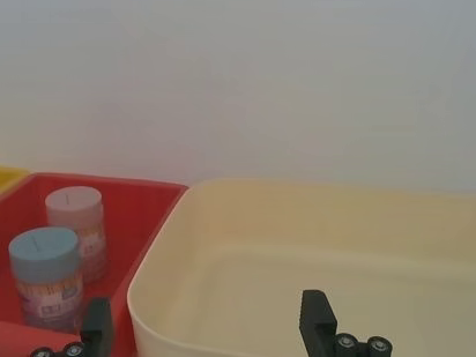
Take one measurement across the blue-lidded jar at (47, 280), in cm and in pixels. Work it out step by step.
Physical size ≈ 4.6 cm
Opposite edges: (16, 284), (81, 277)
Size in the image = √((81 - 16)² + (284 - 277)²) = 65 px
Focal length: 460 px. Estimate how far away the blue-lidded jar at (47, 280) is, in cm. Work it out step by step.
Depth = focal length × physical size / size in the image = 460 × 4.6 / 65 = 32.6 cm
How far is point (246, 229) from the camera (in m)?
0.481
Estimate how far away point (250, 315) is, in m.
0.387
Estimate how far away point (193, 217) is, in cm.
44.6
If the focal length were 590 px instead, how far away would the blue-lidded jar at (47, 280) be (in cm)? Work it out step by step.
Depth = focal length × physical size / size in the image = 590 × 4.6 / 65 = 41.8 cm
